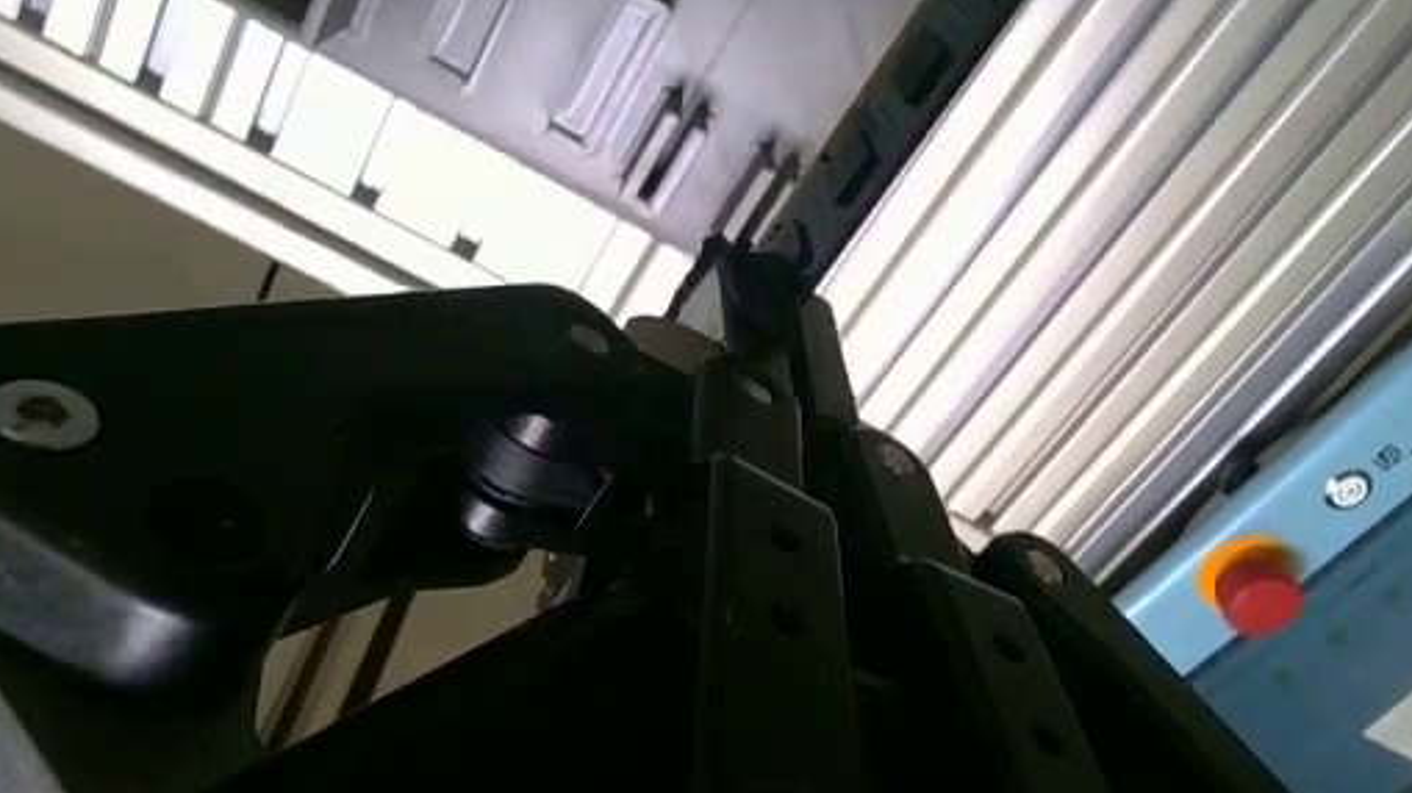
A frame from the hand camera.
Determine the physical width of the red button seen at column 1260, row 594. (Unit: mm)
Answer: ~29mm
